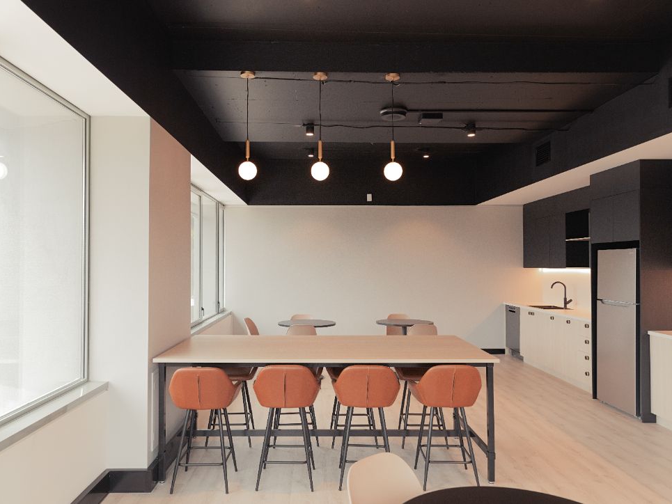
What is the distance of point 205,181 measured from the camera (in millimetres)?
6208

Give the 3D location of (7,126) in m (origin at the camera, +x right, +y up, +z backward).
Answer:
(-1.71, 0.65, -2.62)

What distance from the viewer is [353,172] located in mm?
8521

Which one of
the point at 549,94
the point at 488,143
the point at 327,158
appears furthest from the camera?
the point at 327,158

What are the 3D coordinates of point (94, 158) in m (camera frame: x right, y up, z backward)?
(-1.71, 0.66, -3.57)

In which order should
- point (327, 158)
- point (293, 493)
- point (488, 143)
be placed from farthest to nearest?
1. point (327, 158)
2. point (488, 143)
3. point (293, 493)

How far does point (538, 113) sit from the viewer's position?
16.7 ft

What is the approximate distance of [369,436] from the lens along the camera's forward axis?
4300 mm

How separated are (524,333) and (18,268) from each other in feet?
23.4

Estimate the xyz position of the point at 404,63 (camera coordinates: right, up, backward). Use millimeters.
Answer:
(517, 1423, -3879)

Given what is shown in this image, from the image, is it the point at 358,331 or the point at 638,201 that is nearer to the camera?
the point at 638,201

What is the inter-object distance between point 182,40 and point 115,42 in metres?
1.08

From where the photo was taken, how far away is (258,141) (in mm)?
6683

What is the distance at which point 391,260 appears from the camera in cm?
868

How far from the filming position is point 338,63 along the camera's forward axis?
387 cm

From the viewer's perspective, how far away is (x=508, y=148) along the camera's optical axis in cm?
713

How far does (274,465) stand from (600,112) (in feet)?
14.0

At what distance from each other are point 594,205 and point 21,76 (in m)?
5.73

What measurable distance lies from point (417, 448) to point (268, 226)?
17.8 feet

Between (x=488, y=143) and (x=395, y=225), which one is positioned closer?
(x=488, y=143)

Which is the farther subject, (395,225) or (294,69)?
(395,225)

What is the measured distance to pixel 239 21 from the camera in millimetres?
3516

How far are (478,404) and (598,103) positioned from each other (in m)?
3.31
